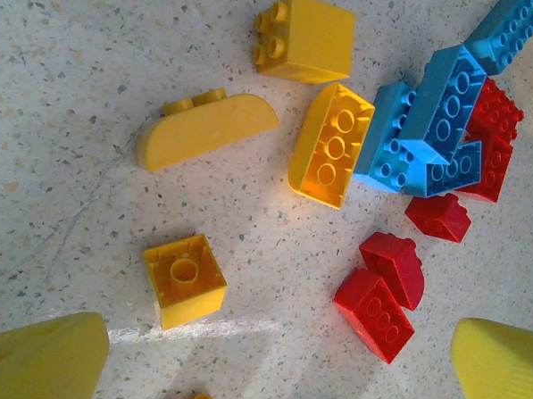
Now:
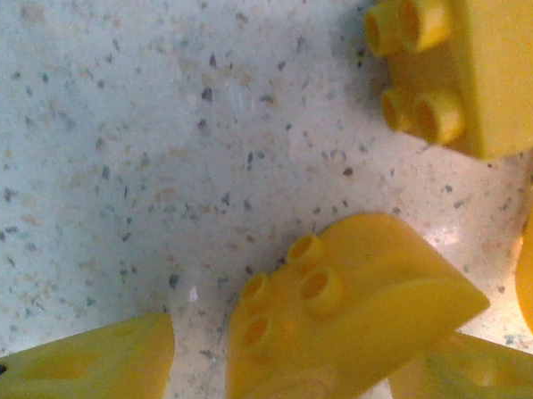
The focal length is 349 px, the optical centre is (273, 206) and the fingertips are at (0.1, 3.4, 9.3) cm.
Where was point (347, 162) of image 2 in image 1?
[232, 74]
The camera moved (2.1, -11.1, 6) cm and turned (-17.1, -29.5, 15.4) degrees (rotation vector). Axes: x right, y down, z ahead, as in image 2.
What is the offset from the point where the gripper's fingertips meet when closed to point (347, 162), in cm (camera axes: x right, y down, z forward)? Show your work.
Same point in image 1: (232, 74)
Lens distortion: small
With the camera's turn undone = (232, 74) rotated by (17.1, 29.5, -15.4) degrees = (367, -84)
Shift in y = -84 - 162 = -246 px
Pixels from centre = -84 - 206 = -290 px
Depth = (focal length * move down - pixels from centre * move ahead) / shift = (349 * (-11.1) - (-290) * 6) / (-246) = (-3873.9 - (-1740)) / (-246) = -2133.9 / (-246) = 8.7 cm
Right of the camera = (x - centre x) * depth / focal length = (347 - 273) * 8.7 / 349 = 1.8 cm
Down from the camera = (y - centre y) * depth / focal length = (162 - 206) * 8.7 / 349 = -1.1 cm
Offset = (right, down, depth) - fingertips = (1.8, -1.1, 8.7) - (0.1, 3.4, 9.3) = (1.7, -4.5, -0.6) cm
Is that point where the fingertips would close? no
